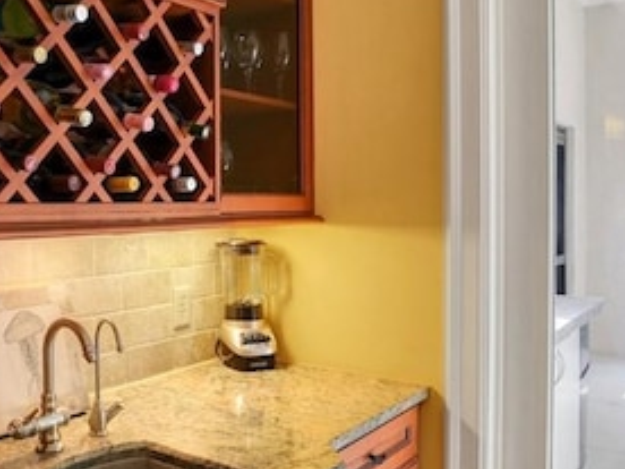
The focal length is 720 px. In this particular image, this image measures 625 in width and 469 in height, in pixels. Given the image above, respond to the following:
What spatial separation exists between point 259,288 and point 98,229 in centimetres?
98

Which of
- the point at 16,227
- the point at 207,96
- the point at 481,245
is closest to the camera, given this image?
the point at 16,227

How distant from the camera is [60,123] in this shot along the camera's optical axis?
1205 millimetres

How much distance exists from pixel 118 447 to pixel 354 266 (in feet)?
2.95

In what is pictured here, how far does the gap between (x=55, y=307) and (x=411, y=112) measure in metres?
1.06

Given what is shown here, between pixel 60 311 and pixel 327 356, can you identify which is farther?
pixel 327 356

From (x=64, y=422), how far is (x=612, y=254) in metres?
1.37

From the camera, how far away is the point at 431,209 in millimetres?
2004

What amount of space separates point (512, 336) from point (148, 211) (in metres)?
1.05

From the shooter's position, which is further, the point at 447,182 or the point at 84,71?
the point at 447,182

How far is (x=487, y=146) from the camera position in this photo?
194 centimetres

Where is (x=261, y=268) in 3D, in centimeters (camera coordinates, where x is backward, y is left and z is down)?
(-223, 16, 10)

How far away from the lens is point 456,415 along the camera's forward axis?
2.01 metres

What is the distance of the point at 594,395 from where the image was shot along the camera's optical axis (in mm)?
2050

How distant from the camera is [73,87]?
4.11 ft

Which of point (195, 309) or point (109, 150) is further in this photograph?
point (195, 309)

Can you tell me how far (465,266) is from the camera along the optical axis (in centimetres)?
197

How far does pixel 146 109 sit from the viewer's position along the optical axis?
1.40m

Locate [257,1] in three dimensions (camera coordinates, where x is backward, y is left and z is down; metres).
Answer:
(-1.97, 0.16, -0.64)

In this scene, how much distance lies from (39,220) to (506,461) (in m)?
1.39

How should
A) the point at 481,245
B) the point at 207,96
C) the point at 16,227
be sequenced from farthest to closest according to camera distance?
the point at 481,245 > the point at 207,96 > the point at 16,227

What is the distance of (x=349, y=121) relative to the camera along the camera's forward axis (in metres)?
2.09

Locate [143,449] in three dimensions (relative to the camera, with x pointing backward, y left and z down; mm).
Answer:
(-1470, 348, 441)
